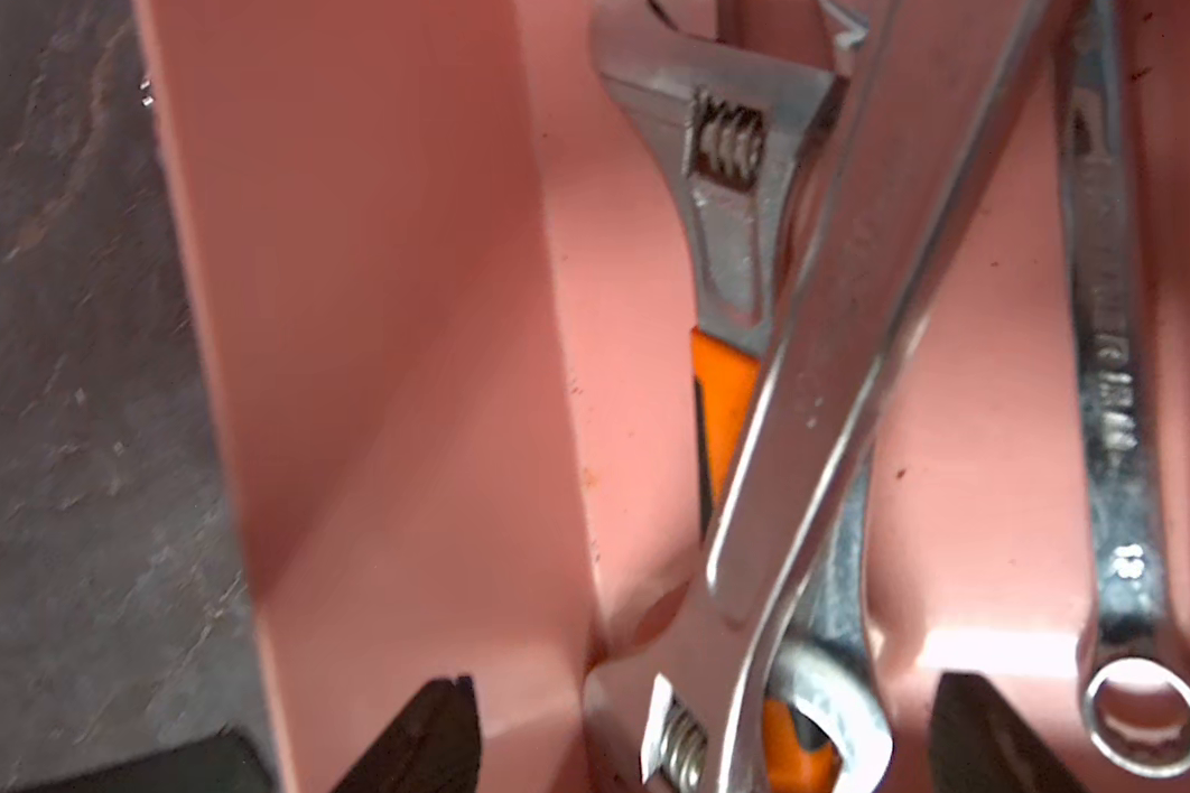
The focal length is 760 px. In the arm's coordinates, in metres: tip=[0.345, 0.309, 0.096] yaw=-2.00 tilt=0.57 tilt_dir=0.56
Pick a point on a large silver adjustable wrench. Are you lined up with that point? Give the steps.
Large silver adjustable wrench: at (912, 160)
Spot straight below the gripper: (810, 573)
Error right in the picture ≈ 0.017 m
Error up in the picture ≈ 0.066 m
Picture right, in the arm's axes = (cos(yaw), sin(yaw)) = (cos(-2.00), sin(-2.00)) = (-0.416, -0.909)
Picture up, in the arm's axes = (-sin(yaw), cos(yaw)) = (0.909, -0.416)
Move = error right × picture right + error up × picture up = 0.017 × (-0.416, -0.909) + 0.066 × (0.909, -0.416) = (0.053, -0.043) m
Goal = tip + move = (0.345, 0.309) + (0.053, -0.043) = (0.398, 0.266) m
Distance to move = √(0.053² + (-0.043)²) = 0.068 m
Lined up (within 0.02 m)? 0.068 ≥ 0.02, so no
